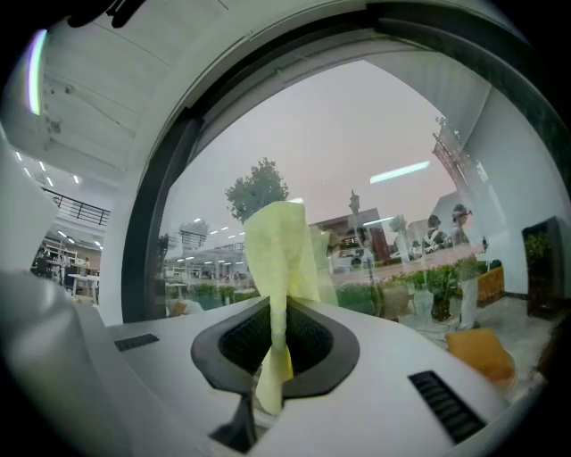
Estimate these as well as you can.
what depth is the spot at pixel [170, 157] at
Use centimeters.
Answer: The spot at pixel [170, 157] sits about 69.8 cm away.
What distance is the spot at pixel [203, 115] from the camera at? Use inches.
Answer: Depth: 34.8 in.
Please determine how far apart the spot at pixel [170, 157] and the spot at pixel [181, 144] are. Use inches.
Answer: They're about 6.6 in apart.
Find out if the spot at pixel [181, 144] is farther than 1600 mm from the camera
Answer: no
